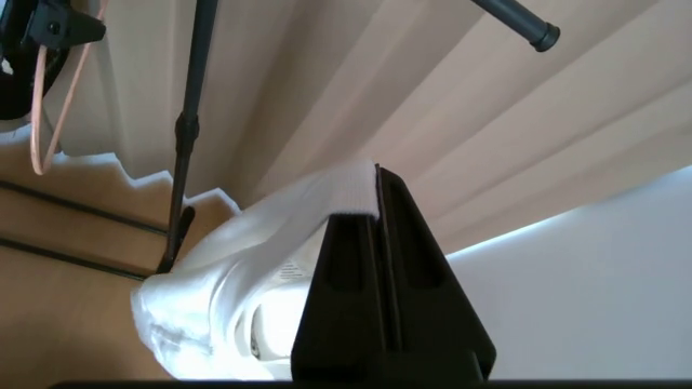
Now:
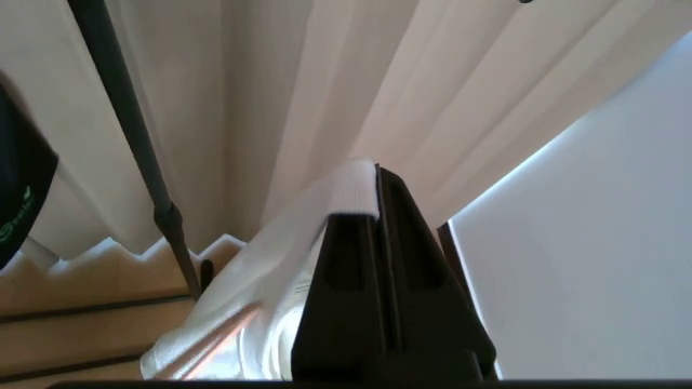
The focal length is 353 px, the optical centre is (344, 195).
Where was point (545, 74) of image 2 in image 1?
[557, 151]
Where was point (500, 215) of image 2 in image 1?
[473, 273]
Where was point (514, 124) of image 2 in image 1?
[515, 189]
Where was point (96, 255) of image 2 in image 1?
[95, 163]
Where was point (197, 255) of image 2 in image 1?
[186, 198]
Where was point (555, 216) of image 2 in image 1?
[522, 289]
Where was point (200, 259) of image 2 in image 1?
[187, 204]
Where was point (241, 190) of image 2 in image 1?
[251, 153]
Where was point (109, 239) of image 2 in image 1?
[113, 154]
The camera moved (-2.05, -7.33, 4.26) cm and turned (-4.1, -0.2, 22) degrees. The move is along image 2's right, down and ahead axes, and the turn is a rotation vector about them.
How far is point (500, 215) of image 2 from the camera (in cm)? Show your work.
In image 1: (473, 273)
Lens distortion: small
With the camera's turn undone = (473, 273) rotated by (4.1, 0.2, -22) degrees = (488, 194)
Parallax in y = 194 - 215 = -21 px
Pixels from centre = 194 - 195 = -1 px
Depth = (focal length * move down - pixels from centre * move ahead) / parallax = (353 * (-7.33) - (-1) * 4.26) / (-21) = (-2587.49 - (-4.26)) / (-21) = -2583.23 / (-21) = 123.0 cm
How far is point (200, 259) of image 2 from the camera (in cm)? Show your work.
In image 1: (187, 204)
Lens distortion: small
With the camera's turn undone = (187, 204) rotated by (4.1, 0.2, -22) degrees = (199, 237)
Parallax in y = 237 - 259 = -22 px
Pixels from centre = 237 - 195 = 42 px
Depth = (focal length * move down - pixels from centre * move ahead) / parallax = (353 * (-7.33) - 42 * 4.26) / (-22) = (-2587.49 - 178.92) / (-22) = -2766.41 / (-22) = 125.7 cm
